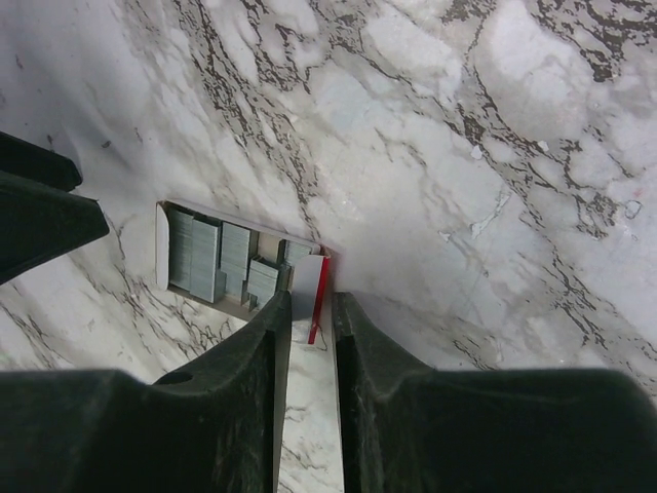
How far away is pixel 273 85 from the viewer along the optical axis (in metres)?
0.136

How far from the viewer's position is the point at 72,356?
0.777ft

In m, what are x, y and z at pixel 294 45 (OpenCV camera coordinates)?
(-0.012, -0.065, 0.129)

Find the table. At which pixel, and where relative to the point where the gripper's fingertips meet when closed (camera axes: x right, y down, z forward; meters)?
(493,205), offset (0.056, -0.031, -0.027)

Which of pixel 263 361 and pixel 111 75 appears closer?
pixel 263 361

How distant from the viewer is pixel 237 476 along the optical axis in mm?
63

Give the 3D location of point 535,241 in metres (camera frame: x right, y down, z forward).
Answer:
(0.062, -0.002, 0.121)

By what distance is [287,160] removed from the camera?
143mm

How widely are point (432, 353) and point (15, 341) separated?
0.866 ft

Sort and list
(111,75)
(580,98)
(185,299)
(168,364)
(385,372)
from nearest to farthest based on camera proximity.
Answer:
(385,372) → (580,98) → (111,75) → (185,299) → (168,364)

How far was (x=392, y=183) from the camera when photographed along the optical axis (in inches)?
5.17

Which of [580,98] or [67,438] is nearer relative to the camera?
[67,438]

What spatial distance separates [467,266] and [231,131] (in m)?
0.096

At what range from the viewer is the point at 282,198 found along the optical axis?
149 millimetres

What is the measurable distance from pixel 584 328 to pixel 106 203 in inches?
7.75

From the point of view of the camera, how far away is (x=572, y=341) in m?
0.126

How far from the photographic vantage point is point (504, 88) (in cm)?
11.1

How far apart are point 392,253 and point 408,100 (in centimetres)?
5.0
